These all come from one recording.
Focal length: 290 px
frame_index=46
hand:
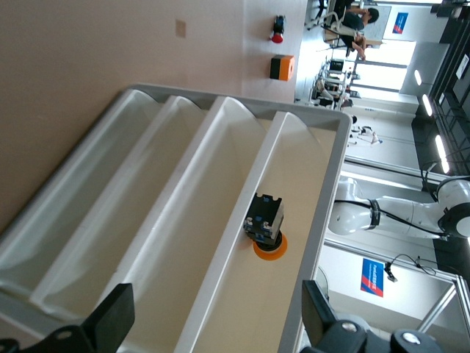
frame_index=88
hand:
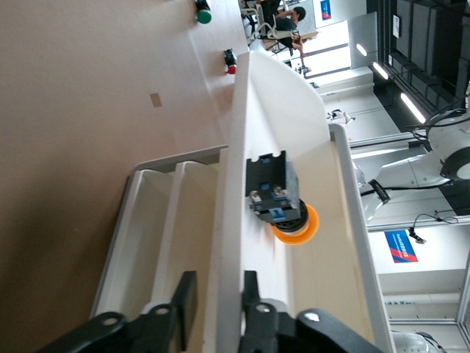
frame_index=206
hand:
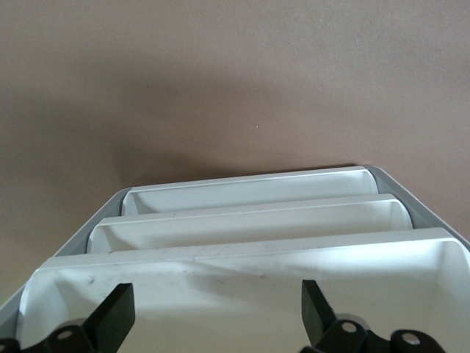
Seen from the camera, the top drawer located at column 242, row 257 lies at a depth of 0.164 m.
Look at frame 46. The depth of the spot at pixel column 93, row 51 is 0.320 m.
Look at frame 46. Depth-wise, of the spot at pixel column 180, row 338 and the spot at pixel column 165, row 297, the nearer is the spot at pixel column 180, row 338.
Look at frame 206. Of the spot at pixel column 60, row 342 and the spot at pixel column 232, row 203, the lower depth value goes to the spot at pixel column 60, row 342.
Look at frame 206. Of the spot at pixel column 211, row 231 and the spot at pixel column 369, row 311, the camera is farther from the spot at pixel column 211, row 231.
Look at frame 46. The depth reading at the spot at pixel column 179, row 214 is 0.266 m.
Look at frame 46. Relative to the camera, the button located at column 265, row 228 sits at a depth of 0.249 m.
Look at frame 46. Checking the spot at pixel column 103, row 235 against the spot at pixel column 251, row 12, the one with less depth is the spot at pixel column 103, row 235.
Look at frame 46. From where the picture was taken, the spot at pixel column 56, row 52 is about 0.281 m away.
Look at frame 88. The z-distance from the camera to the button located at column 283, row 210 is 0.208 m.
